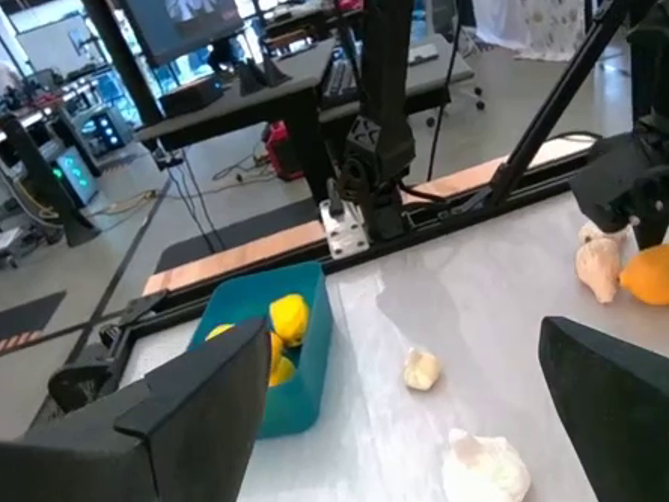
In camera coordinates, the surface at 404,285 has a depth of 0.561 m.
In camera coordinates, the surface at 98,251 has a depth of 3.506 m.
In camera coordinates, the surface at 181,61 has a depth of 1.213 m.
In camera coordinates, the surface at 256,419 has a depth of 0.096 m.
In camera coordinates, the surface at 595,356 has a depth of 0.082 m.
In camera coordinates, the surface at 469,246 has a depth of 0.585 m.
